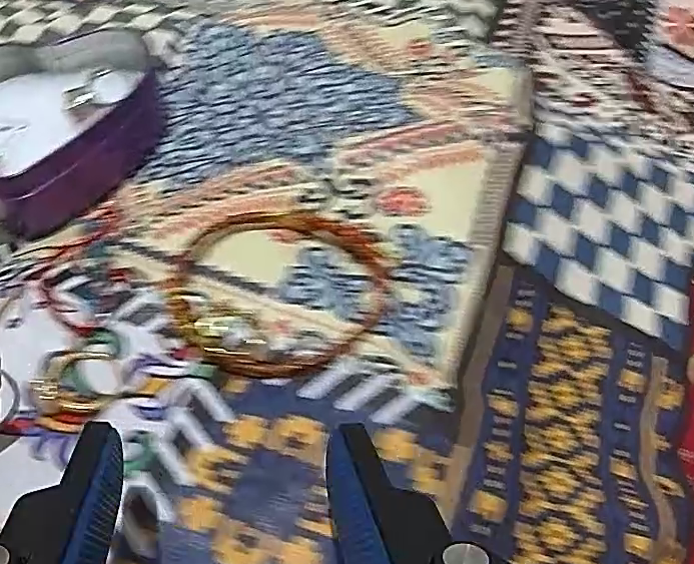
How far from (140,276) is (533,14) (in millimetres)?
336

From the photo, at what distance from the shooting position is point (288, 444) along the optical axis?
5.86 inches

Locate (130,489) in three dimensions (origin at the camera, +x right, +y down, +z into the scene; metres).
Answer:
(-0.050, 0.050, 0.135)

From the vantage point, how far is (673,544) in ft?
0.500

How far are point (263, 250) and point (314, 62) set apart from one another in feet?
0.455

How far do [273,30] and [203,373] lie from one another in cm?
20.2

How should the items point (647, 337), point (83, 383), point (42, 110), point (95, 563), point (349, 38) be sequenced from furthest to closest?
point (349, 38), point (42, 110), point (647, 337), point (83, 383), point (95, 563)

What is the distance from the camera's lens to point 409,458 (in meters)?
0.151

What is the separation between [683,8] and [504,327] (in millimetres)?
483

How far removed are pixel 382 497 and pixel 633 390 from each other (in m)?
0.141

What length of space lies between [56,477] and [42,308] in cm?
5.4

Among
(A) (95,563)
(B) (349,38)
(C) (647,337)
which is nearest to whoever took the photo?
(A) (95,563)

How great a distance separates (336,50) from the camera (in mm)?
298

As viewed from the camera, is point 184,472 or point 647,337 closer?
point 184,472

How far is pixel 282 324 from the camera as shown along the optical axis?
6.73 inches

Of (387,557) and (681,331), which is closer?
(387,557)

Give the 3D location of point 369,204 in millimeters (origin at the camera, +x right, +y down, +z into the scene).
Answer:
(8, -26, 206)

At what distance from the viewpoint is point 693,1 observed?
48.7 centimetres

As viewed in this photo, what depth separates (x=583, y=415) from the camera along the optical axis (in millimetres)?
189

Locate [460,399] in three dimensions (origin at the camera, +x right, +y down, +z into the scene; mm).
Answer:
(32, 32, 168)

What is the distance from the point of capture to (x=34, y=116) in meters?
0.232

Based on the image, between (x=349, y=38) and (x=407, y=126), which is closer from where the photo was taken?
(x=407, y=126)

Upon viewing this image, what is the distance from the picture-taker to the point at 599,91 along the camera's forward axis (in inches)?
13.21
